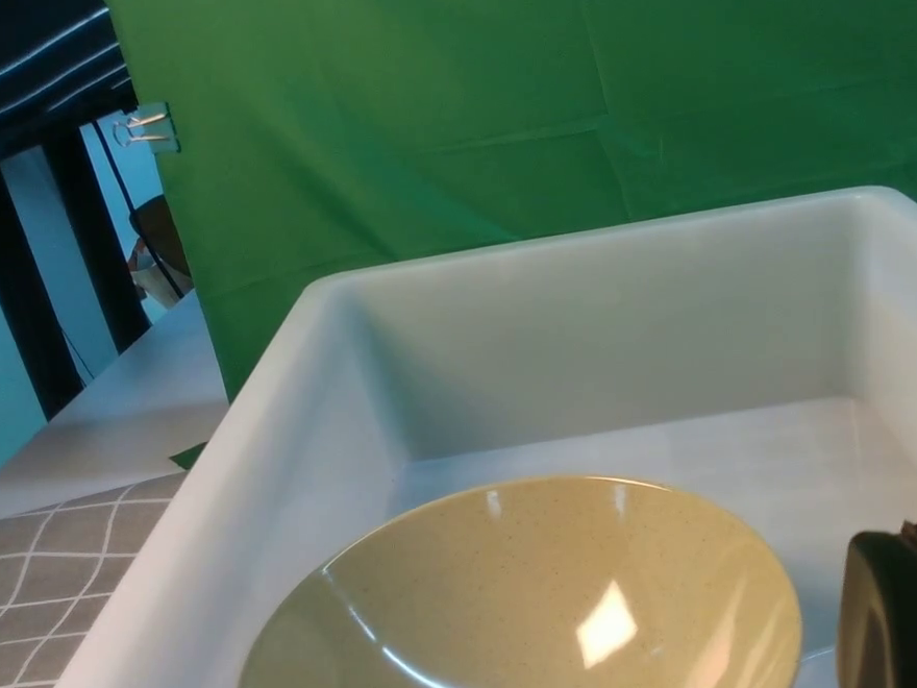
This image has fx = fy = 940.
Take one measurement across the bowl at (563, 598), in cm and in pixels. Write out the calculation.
True span ~ 22.0 cm
Edge pixels: (284, 600), (797, 600)
Apparent span = 797 - 284 = 513 px
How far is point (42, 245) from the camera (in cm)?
120.5
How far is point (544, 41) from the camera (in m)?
0.648
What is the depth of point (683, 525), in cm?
44.9
